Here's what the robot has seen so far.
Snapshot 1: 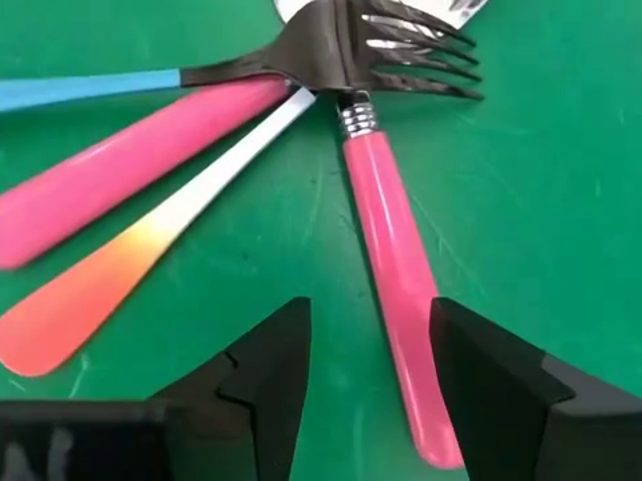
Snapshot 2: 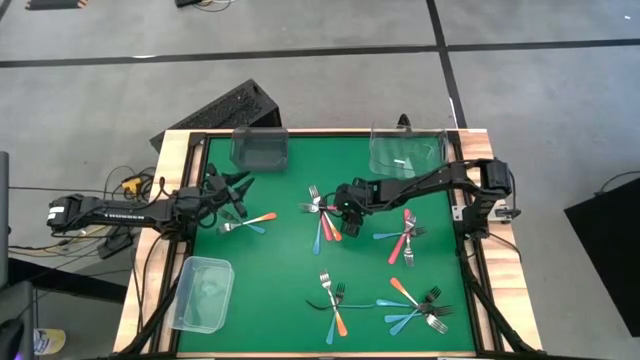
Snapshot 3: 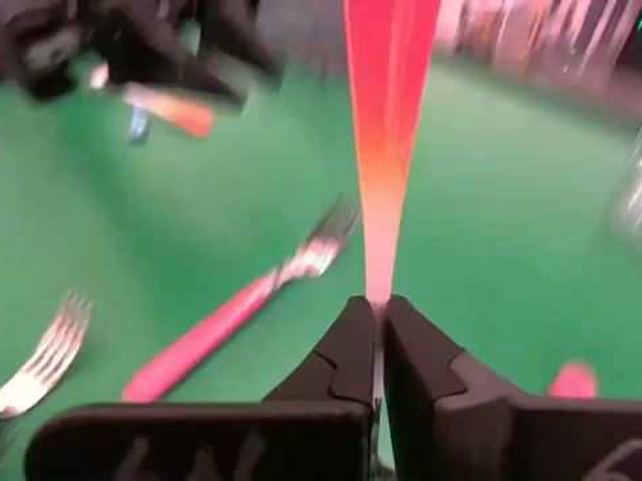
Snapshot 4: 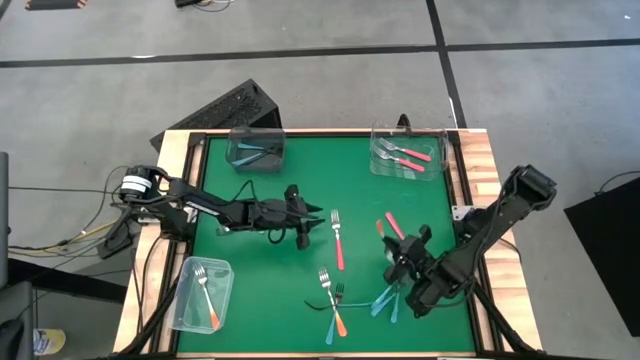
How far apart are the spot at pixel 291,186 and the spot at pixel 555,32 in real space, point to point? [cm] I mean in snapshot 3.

Roughly 287.6cm

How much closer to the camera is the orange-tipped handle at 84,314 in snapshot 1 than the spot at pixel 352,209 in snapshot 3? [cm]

23.2cm

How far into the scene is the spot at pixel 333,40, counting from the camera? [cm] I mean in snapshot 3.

Roughly 47.3cm

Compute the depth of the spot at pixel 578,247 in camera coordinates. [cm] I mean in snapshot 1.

Roughly 13.5cm

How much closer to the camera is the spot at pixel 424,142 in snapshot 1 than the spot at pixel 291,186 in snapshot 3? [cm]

23.9cm

